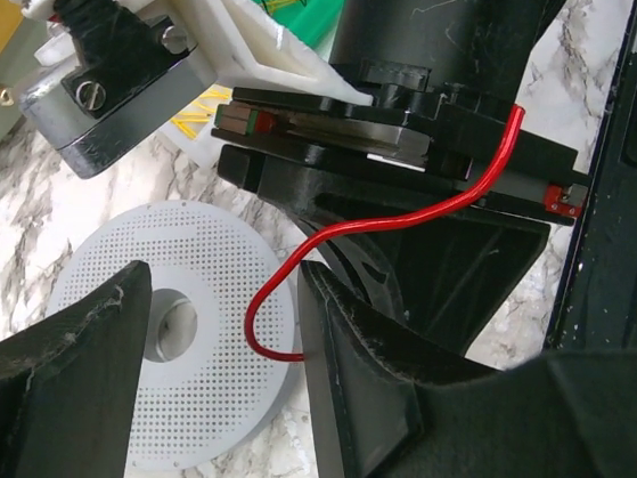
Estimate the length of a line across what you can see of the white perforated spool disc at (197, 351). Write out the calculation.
Real span ≈ 19.6 cm
Edge pixels: (123, 213), (245, 439)
Span in pixels = √((245 - 123)² + (439 - 213)²) = 257 px
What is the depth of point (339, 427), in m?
0.089
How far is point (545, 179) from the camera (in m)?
0.139
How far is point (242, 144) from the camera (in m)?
0.140
